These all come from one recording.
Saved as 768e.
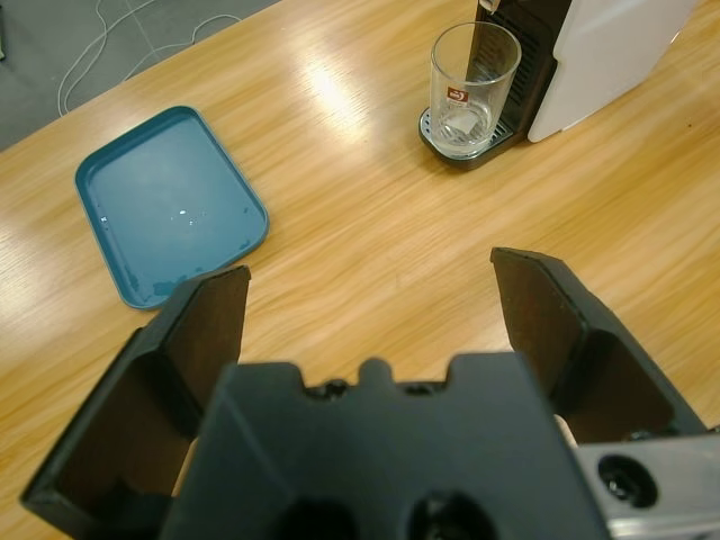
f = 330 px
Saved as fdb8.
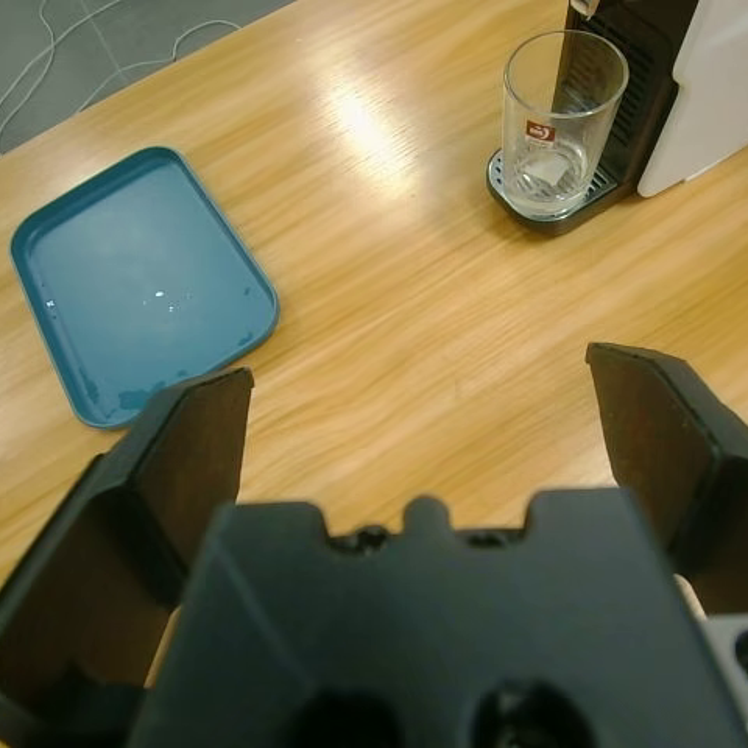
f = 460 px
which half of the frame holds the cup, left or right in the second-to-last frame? Right.
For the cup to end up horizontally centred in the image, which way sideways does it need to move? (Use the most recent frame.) Left.
